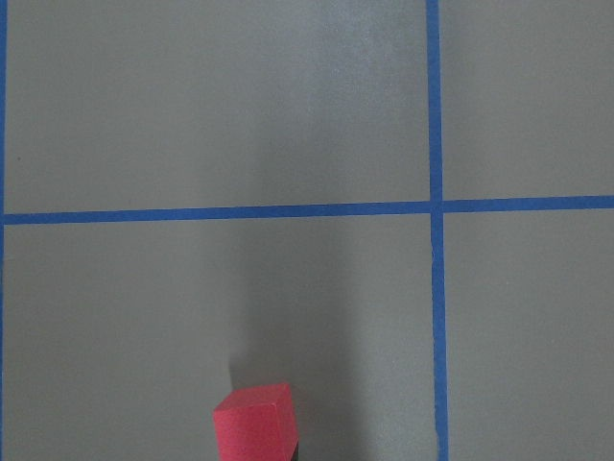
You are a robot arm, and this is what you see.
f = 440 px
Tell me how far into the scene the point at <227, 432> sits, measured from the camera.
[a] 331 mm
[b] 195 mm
a
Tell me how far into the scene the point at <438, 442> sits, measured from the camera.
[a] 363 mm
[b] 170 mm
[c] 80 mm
a
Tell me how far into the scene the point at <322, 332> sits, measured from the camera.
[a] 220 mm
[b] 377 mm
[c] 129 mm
b
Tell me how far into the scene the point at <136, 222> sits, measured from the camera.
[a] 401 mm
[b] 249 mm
a
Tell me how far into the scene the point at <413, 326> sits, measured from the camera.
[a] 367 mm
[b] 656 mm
a
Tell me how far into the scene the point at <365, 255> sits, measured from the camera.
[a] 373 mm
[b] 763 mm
a
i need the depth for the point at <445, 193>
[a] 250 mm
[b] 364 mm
b
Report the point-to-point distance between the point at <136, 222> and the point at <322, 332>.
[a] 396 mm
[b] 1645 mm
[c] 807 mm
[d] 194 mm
d
